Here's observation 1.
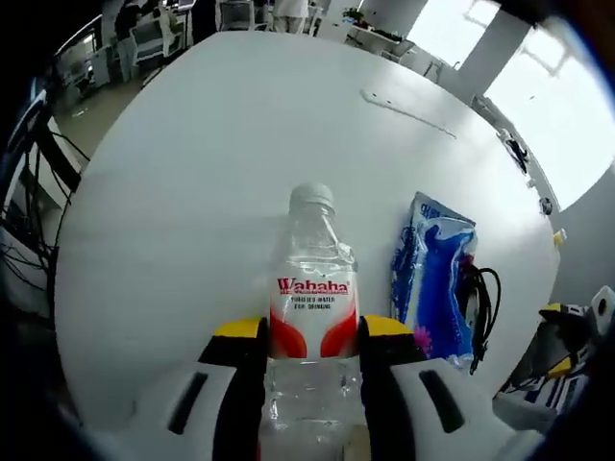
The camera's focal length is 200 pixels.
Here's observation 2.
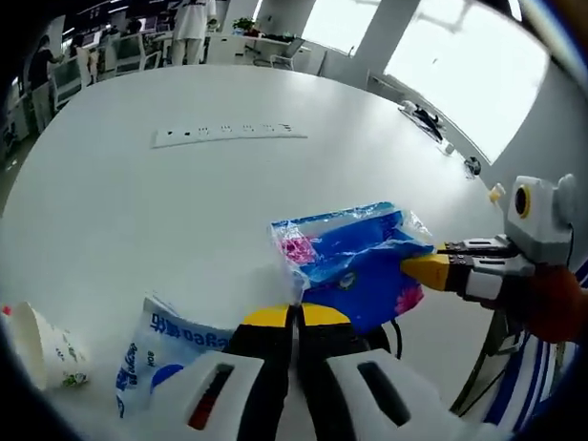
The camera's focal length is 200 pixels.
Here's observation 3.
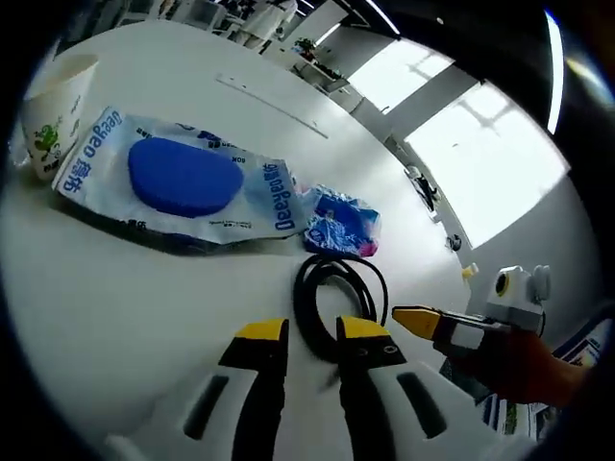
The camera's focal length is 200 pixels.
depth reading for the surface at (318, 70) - 260.9 centimetres
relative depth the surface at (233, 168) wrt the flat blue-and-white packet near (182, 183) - 4.6 centimetres
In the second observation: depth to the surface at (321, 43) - 252.4 centimetres
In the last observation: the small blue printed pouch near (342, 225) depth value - 26.1 centimetres
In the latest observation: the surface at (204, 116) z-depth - 19.9 centimetres
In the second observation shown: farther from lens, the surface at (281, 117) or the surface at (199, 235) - the surface at (281, 117)
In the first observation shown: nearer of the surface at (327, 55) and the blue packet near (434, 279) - the blue packet near (434, 279)
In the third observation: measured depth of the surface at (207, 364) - 9.0 centimetres
